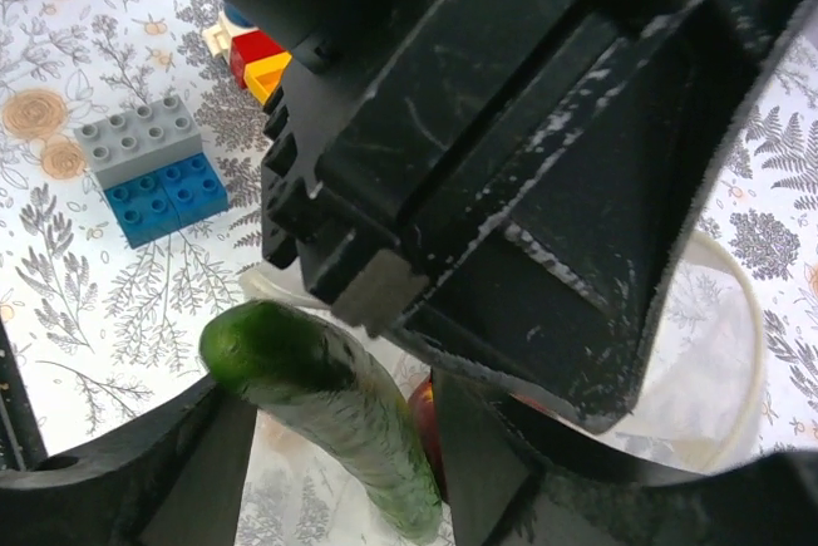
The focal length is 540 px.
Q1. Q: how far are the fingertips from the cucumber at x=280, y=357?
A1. 6.2 cm

